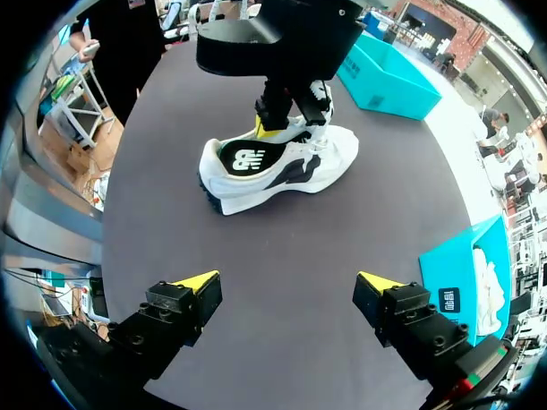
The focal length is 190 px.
[request] Give me the range from the camera to the point at x=336, y=91. In m, please. Reply in plain English.
[reply] From where the picture was taken, the point at x=336, y=91 is about 0.451 m away.
[request] Report the depth value at the point at x=306, y=269. In m, please. Reply in plain English.
[reply] Along the camera's viewing axis, the point at x=306, y=269 is 0.282 m out.
[request] What's the as-the-crow-flies distance from the point at x=209, y=92 to the point at x=306, y=269 (m)? Reply in plain English.
[reply] As the crow flies, the point at x=209, y=92 to the point at x=306, y=269 is 0.470 m.
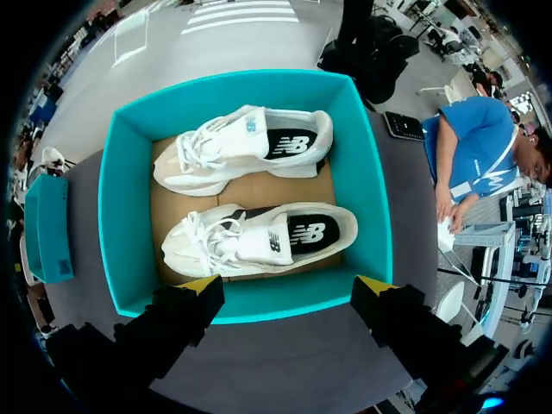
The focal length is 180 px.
[request] Give me the range from the camera to the point at x=414, y=128. In m, please. Reply in plain English.
[reply] From where the picture was taken, the point at x=414, y=128 is about 0.376 m away.
[request] Report the depth value at the point at x=246, y=339. In m, please. Reply in plain English.
[reply] Along the camera's viewing axis, the point at x=246, y=339 is 0.288 m out.
[request] What's the as-the-crow-flies distance from the point at x=284, y=276 to the point at x=273, y=269 (m)? Reply in plain English.
[reply] As the crow flies, the point at x=284, y=276 to the point at x=273, y=269 is 0.109 m.
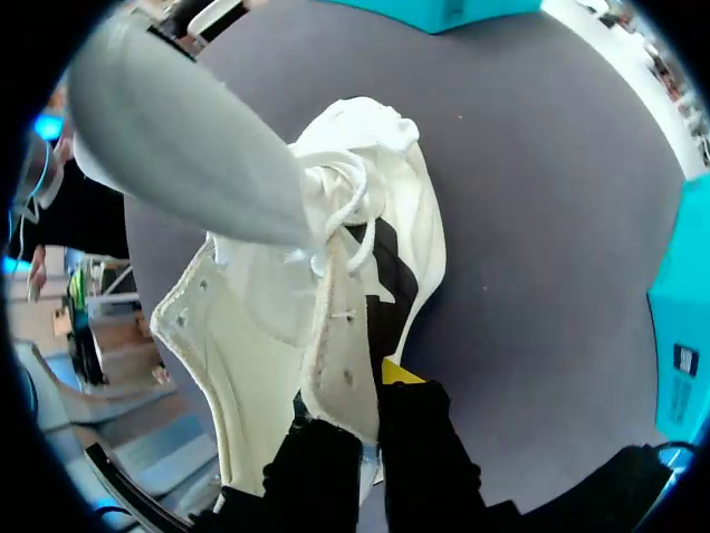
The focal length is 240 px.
[request] Give me the range from the camera to the point at x=463, y=229. In m, please. Reply in plain English.
[reply] From where the picture was taken, the point at x=463, y=229 is about 0.172 m away.
[request] Report the depth value at the point at x=441, y=88. In m, please. Reply in plain English.
[reply] Along the camera's viewing axis, the point at x=441, y=88 is 0.173 m out.
[request] What's the as-the-crow-flies distance from the point at x=463, y=229 to the point at x=344, y=70 (m)? Reply in plain English.
[reply] As the crow flies, the point at x=463, y=229 to the point at x=344, y=70 is 0.224 m.
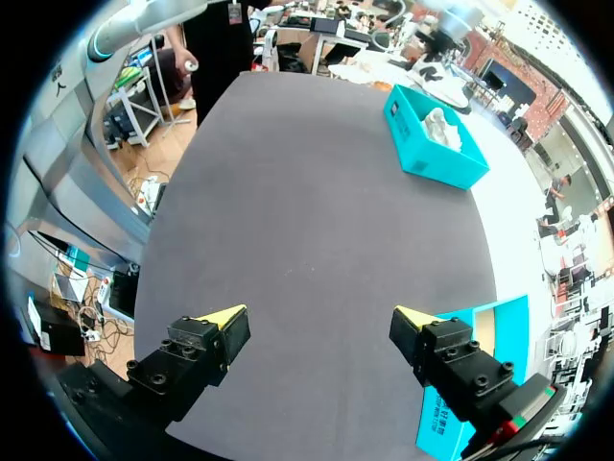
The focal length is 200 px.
[request] Give me the range from the camera to the point at x=350, y=236. In m, please. Reply in plain English.
[reply] From where the picture was taken, the point at x=350, y=236 is about 0.431 m away.
[request] Report the depth value at the point at x=349, y=76. In m, please. Reply in plain English.
[reply] Along the camera's viewing axis, the point at x=349, y=76 is 1.529 m out.
[request] What's the as-the-crow-flies distance from the point at x=343, y=286 to the point at x=191, y=98 (m)? Reply in plain English.
[reply] As the crow flies, the point at x=343, y=286 to the point at x=191, y=98 is 2.585 m.
